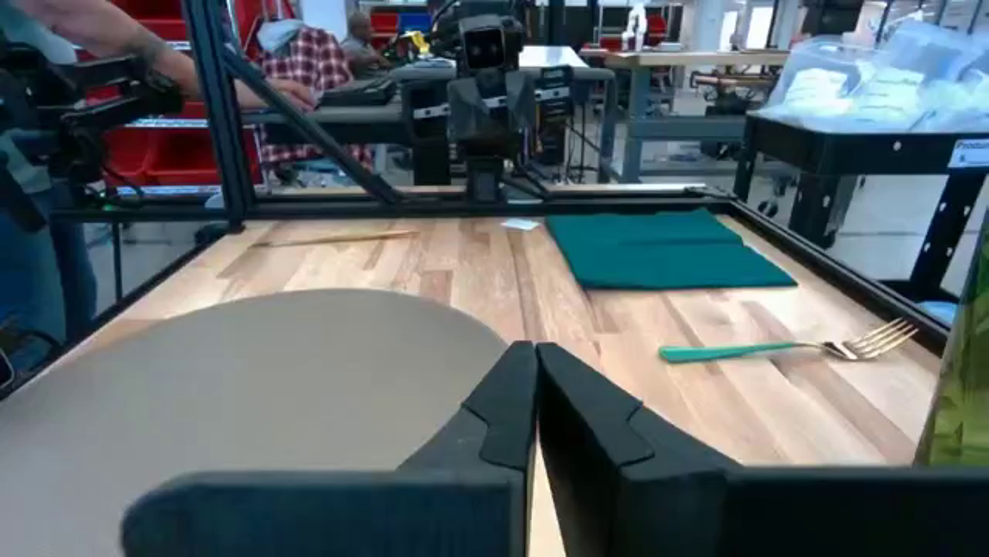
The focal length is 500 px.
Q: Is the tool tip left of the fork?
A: Yes
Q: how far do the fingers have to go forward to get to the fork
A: 0.273 metres
